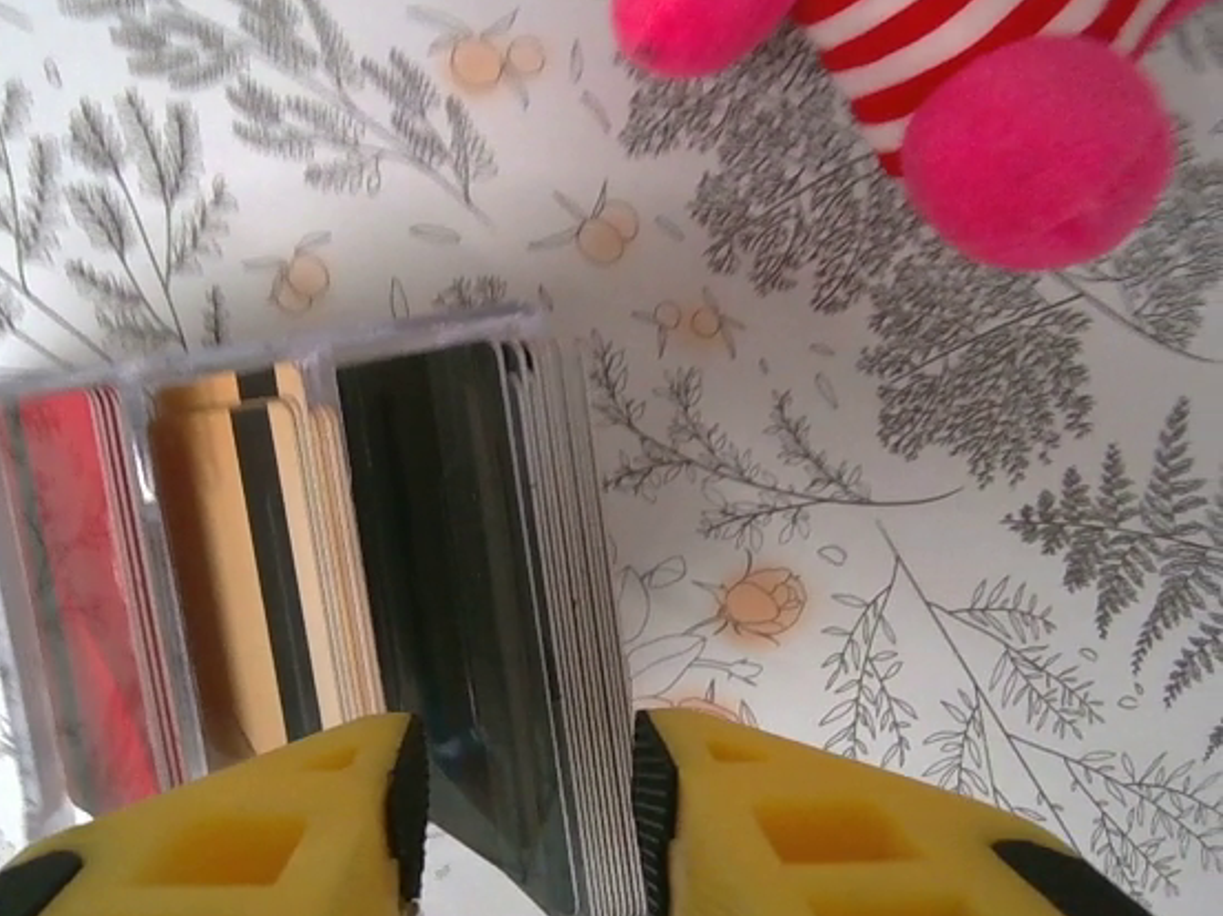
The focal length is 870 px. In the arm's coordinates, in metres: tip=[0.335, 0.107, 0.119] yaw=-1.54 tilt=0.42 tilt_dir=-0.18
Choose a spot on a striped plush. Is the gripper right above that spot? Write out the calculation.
Striped plush: pixel (980, 23)
Where the gripper would land: (511, 672)
Offset right in the image ≈ 0.084 m
Offset up in the image ≈ 0.101 m
Image right, in the arm's axes = (cos(yaw), sin(yaw)) = (cos(-1.54), sin(-1.54)) = (0.031, -1.000)
Image up, in the arm's axes = (-sin(yaw), cos(yaw)) = (1.000, 0.031)
Move = offset right · image right + offset up · image up = 0.084 · (0.031, -1.000) + 0.101 · (1.000, 0.031) = (0.104, -0.081) m
Target = tip + move = (0.335, 0.107) + (0.104, -0.081) = (0.439, 0.026) m
Length of the move = √(0.104² + (-0.081)²) = 0.132 m
Lined up (within 0.02 m)? 0.132 ≥ 0.02, so no
